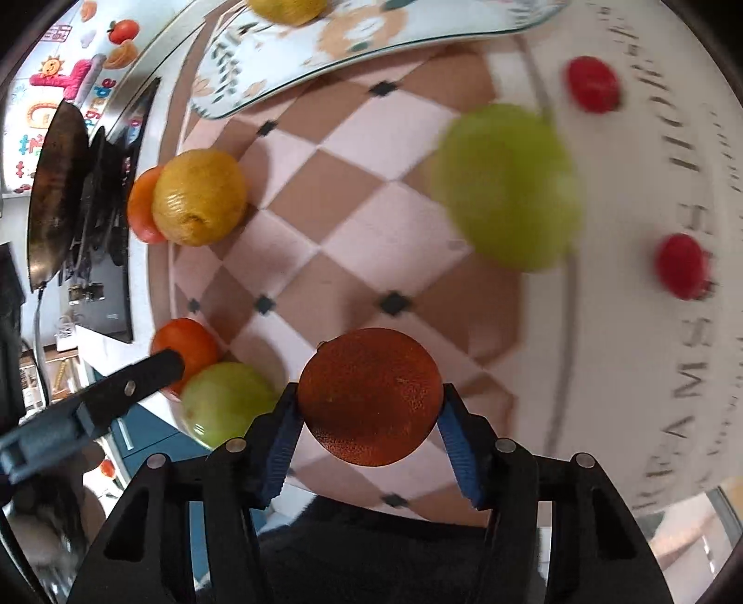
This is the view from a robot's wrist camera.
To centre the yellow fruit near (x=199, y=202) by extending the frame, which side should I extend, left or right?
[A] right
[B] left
B

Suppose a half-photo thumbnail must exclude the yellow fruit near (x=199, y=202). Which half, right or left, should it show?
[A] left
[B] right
B

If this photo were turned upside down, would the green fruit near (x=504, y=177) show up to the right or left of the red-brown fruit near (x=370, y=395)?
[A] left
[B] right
A

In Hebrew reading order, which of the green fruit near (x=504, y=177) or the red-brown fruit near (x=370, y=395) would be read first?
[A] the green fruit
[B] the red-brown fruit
A

